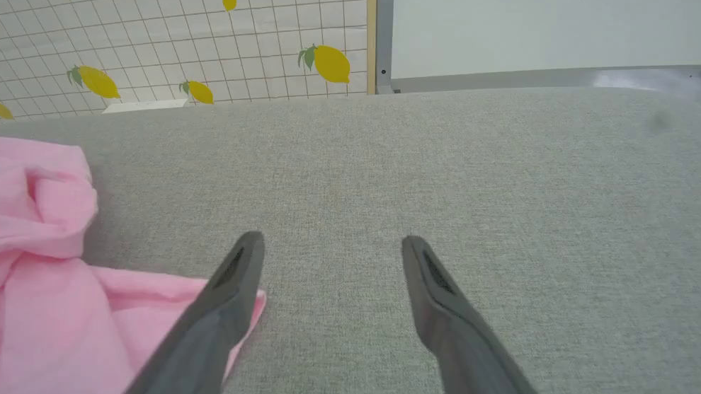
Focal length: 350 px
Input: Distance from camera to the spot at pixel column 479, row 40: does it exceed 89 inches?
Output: No.
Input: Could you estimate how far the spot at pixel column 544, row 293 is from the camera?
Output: The spot at pixel column 544, row 293 sits about 18 centimetres away.
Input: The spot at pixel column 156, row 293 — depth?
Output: 16 centimetres, roughly.
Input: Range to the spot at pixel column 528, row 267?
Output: I'd estimate 19 centimetres.
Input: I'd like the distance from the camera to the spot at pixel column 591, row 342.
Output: That's 16 centimetres.
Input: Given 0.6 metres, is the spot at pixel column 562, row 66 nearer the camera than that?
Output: No.
